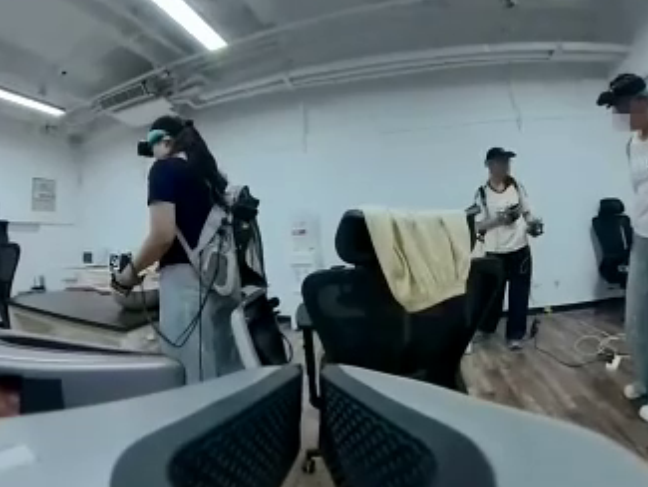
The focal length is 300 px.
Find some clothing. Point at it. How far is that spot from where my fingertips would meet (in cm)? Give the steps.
Where the fingertips would meet: at (296, 357), depth ≈ 10.7 cm
Clothing: at (423, 254), depth ≈ 52.5 cm
Ahead = object depth - fingertip depth = 52.5 - 10.7 = 41.8 cm
Right of the fingertips ≈ 20.4 cm
Down from the fingertips ≈ 1.7 cm
Total distance = √(ahead² + right² + down²) = √(41.8² + 20.4² + 1.7²) = 46.5 cm
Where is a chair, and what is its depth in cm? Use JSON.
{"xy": [375, 302], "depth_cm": 70.6}
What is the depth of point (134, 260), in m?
1.012
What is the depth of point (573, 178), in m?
2.648
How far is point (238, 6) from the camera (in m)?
2.871
